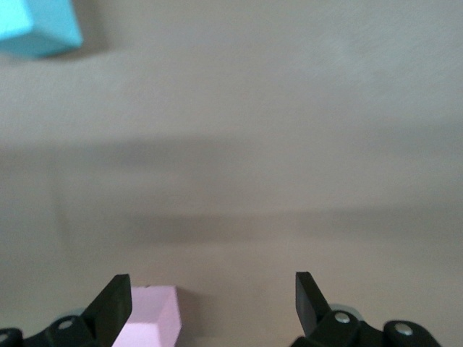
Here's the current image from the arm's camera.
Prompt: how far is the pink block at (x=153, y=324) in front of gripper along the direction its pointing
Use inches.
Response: I'd say 3.8 in.

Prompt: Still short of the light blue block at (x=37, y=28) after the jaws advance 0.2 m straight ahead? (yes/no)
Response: No.

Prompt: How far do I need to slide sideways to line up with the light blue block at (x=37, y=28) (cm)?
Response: That's 14.1 cm left.

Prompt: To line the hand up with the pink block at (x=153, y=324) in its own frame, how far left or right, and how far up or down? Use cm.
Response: You'd move 6.6 cm left and 9.9 cm down.

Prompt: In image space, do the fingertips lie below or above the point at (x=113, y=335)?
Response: In the image, the fingertips are above the point at (x=113, y=335).

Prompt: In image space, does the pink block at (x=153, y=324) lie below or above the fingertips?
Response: In the picture, the pink block at (x=153, y=324) is below the fingertips.

